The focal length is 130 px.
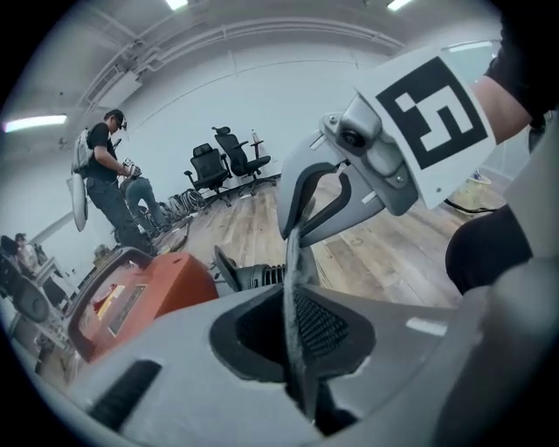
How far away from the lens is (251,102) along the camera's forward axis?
6.006 ft

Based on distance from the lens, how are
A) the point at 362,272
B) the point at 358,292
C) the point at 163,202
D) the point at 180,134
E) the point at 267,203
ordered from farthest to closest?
the point at 163,202 > the point at 180,134 > the point at 267,203 > the point at 362,272 > the point at 358,292

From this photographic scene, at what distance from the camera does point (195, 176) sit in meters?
2.22

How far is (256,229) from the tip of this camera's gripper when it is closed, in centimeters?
94.4

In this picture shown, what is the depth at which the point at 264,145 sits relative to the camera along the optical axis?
87.25 inches

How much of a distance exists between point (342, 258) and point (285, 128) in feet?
7.97

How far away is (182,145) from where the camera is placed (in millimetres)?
1943

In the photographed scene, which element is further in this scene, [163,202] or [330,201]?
[163,202]

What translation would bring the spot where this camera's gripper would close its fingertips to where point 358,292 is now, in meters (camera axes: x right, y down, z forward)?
(0.280, 0.221, 0.316)

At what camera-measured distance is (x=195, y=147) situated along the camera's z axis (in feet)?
6.27

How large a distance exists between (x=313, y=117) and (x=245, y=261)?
105.06 inches

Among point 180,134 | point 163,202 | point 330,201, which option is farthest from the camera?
point 163,202

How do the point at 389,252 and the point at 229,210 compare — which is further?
the point at 229,210

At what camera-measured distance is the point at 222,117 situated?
6.138 feet

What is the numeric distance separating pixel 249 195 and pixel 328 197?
1206mm

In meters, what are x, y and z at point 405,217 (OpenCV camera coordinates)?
(0.771, -0.019, 0.654)

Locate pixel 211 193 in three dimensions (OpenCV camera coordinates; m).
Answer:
(-1.411, -0.547, 2.415)

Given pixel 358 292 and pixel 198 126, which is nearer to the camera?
pixel 358 292

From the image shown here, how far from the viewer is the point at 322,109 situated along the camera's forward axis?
79.12 inches

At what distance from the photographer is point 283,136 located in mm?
2187

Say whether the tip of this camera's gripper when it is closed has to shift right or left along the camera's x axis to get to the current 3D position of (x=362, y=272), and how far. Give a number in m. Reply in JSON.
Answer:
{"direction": "right", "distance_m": 0.330}

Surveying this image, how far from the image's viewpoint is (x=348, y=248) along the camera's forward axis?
0.63m

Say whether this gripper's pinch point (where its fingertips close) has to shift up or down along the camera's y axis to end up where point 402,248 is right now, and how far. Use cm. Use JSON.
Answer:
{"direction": "down", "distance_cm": 8.0}

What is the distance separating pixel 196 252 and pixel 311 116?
276.8 centimetres

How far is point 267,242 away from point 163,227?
2.19 metres

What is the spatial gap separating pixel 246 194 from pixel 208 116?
165.5 centimetres

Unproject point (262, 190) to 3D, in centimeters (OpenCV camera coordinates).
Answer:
(-31.1, -46.1, 197.4)
